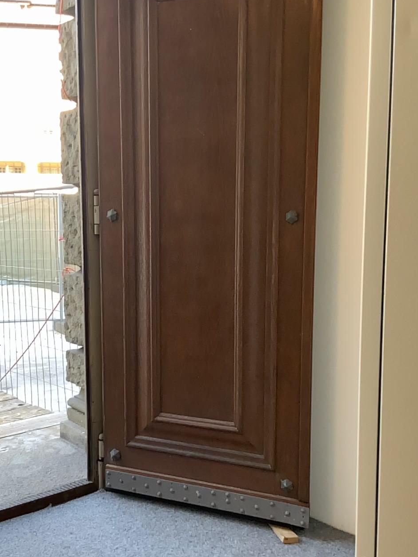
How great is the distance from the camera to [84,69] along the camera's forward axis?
11.8 ft

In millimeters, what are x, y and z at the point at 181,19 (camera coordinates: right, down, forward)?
(-130, -1211, 3365)

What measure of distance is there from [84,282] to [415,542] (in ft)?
9.79

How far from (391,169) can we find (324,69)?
8.34 feet

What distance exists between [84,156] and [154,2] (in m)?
0.81

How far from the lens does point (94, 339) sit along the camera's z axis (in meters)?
3.77

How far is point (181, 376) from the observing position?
3544 mm

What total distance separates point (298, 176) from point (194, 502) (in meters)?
1.72

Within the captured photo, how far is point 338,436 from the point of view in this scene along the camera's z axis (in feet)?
11.1

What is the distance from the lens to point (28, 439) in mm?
4547

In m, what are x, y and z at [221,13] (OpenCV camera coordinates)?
(0.06, -1.21, 3.27)

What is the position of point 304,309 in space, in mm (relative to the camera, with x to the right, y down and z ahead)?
(438, 143, 3259)

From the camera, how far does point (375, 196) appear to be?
981 millimetres

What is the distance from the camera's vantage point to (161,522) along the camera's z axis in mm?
3452

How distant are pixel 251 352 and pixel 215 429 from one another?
0.46 meters

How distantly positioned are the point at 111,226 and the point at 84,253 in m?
0.22

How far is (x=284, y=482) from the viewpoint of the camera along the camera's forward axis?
3.36 metres

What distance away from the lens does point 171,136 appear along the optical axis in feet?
11.3
